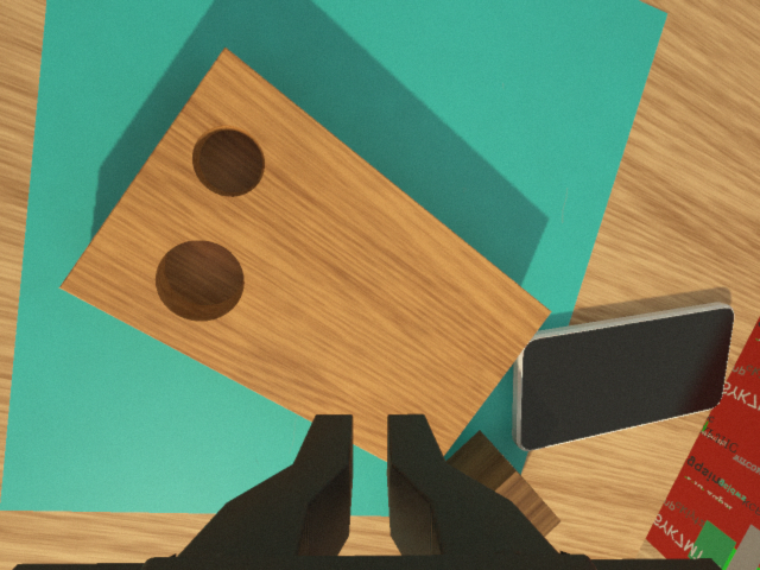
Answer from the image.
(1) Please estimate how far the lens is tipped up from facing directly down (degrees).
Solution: 21°
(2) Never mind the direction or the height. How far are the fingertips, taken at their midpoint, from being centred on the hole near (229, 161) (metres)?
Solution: 0.07 metres
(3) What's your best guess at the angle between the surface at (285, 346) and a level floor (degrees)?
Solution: 0°
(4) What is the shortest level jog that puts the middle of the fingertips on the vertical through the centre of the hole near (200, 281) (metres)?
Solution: 0.05 metres
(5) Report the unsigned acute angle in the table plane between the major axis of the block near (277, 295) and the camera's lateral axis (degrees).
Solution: 37°
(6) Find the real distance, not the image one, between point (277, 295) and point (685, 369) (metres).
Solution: 0.27 metres
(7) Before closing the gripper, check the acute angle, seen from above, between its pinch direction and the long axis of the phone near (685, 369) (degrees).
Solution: 4°
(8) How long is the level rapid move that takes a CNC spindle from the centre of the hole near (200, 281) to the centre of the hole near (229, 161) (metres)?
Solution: 0.05 metres
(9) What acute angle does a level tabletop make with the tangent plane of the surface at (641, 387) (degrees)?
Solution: 0°
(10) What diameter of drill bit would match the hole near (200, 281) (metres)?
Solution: 0.03 metres
